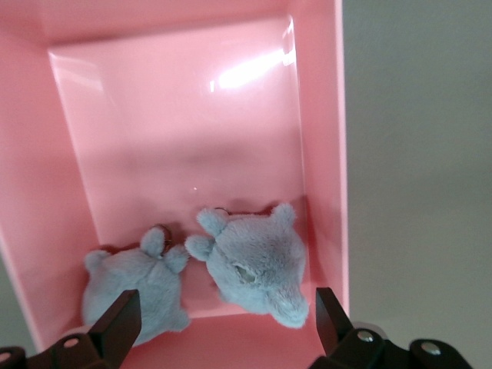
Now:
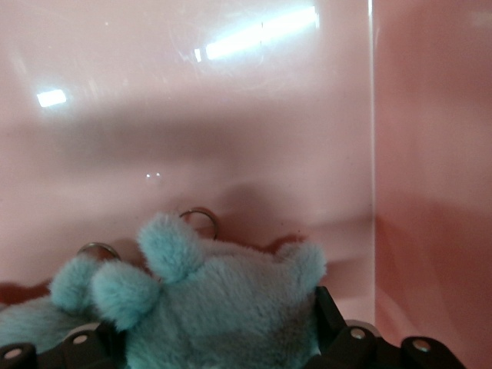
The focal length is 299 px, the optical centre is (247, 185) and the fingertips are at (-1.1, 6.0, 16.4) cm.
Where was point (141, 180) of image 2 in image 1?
[186, 190]
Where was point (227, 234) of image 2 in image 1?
[236, 212]
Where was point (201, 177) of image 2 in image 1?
[219, 189]
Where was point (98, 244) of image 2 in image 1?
[160, 224]
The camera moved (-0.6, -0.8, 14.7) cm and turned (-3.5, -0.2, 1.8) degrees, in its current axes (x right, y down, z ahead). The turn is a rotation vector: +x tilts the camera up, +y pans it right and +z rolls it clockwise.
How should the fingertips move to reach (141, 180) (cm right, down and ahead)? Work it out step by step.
In image 1: (186, 190)
Lens distortion: small
With the camera's turn undone = (186, 190) rotated by (3.5, 0.2, -1.8) degrees = (187, 174)
Disparity in x = 187 − 141 = 46 px
Pixels from centre = 187 − 247 = -60 px
Depth = (focal length × move right − pixels from centre × move ahead) / disparity = (299 × (-0.6) − (-60) × 14.7) / 46 = (-179.4 − (-882)) / 46 = 702.6 / 46 = 15.3 cm
Right of the camera = (x − centre x) × depth / focal length = (141 − 247) × 15.3 / 299 = -5.4 cm
Down from the camera = (y − centre y) × depth / focal length = (180 − 185) × 15.3 / 299 = -0.3 cm
From the fingertips = (right, down, depth) − fingertips = (-5.4, -0.3, 15.3) − (-1.1, 6.0, 16.4) = (-4.3, -6.3, -1.1) cm
Is that point where the fingertips would close? no
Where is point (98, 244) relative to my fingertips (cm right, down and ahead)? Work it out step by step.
In image 1: (160, 224)
Lens distortion: small
With the camera's turn undone = (160, 224) rotated by (3.5, 0.2, -1.8) degrees = (163, 208)
Disparity in x = 163 − 98 = 65 px
Pixels from centre = 163 − 247 = -84 px
Depth = (focal length × move right − pixels from centre × move ahead) / disparity = (299 × (-0.6) − (-84) × 14.7) / 65 = (-179.4 − (-1234.8)) / 65 = 1055.4 / 65 = 16.2 cm
Right of the camera = (x − centre x) × depth / focal length = (98 − 247) × 16.2 / 299 = -8.1 cm
Down from the camera = (y − centre y) × depth / focal length = (244 − 185) × 16.2 / 299 = 3.2 cm
From the fingertips = (right, down, depth) − fingertips = (-8.1, 3.2, 16.2) − (-1.1, 6.0, 16.4) = (-7.0, -2.8, -0.2) cm
Is that point where the fingertips would close? no
